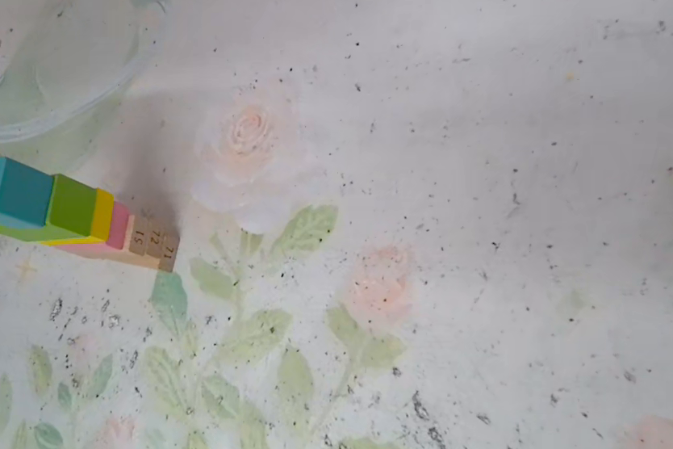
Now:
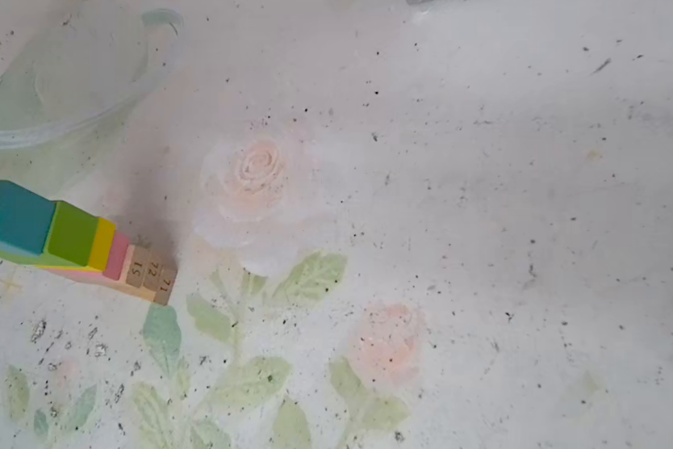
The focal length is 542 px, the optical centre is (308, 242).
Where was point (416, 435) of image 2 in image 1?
[413, 369]
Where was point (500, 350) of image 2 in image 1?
[488, 278]
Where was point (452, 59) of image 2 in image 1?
[428, 2]
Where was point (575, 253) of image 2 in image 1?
[557, 177]
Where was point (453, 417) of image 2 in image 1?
[446, 348]
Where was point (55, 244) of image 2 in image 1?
[56, 216]
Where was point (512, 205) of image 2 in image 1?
[494, 138]
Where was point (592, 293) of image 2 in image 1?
[575, 214]
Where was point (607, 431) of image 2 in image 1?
[595, 345]
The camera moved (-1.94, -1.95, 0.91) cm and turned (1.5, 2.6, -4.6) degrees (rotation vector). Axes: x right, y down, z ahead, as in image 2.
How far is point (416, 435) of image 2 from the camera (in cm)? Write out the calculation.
Same point in image 1: (413, 369)
Lens distortion: small, but non-square pixels can throw off triangulation
Depth by eye ≈ 29.1 cm
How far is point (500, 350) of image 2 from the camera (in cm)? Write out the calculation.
Same point in image 1: (488, 278)
Lens distortion: small, but non-square pixels can throw off triangulation
Depth by eye ≈ 28.5 cm
